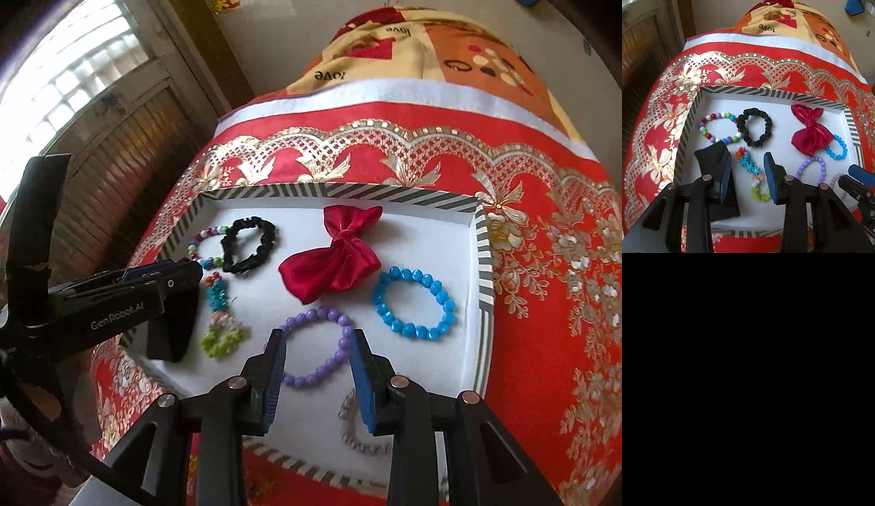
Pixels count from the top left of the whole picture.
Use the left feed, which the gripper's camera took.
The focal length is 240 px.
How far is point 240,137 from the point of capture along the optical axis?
1.132ft

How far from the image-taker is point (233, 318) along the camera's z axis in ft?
0.70

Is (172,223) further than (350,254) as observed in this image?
Yes

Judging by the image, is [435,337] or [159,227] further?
[159,227]

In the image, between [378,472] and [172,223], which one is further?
[172,223]

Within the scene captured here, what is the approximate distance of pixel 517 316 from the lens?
14.0cm

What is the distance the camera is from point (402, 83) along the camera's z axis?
233 millimetres

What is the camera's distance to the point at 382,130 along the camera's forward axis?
246 mm

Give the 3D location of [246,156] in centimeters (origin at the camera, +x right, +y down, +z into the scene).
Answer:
(-10.2, -18.5, 32.9)

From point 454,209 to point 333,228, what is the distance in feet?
0.38

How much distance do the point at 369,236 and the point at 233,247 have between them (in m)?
0.15

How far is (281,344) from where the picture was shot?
111 mm

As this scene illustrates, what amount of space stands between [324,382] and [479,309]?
125mm

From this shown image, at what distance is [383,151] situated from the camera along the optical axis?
0.805 feet

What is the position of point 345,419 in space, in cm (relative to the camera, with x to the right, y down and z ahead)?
(2.2, 9.8, 14.2)

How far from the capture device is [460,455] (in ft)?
0.15

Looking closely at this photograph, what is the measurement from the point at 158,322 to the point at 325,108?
0.35 meters
